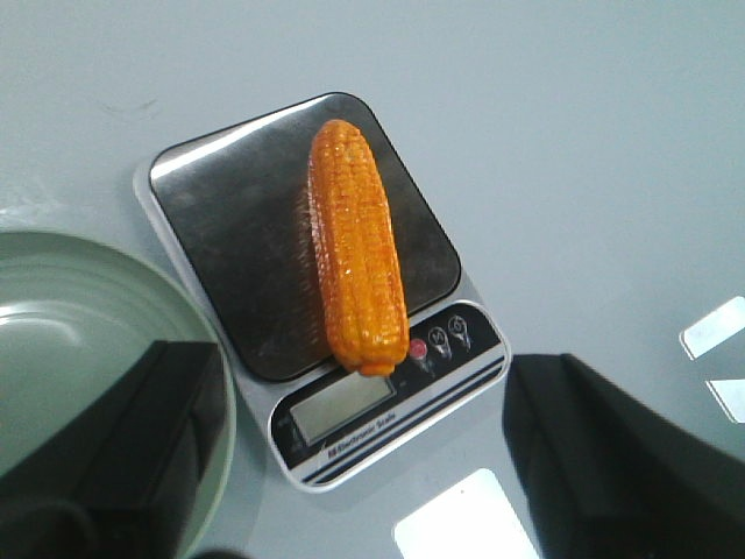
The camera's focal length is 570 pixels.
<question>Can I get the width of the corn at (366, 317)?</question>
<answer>0.039 m</answer>
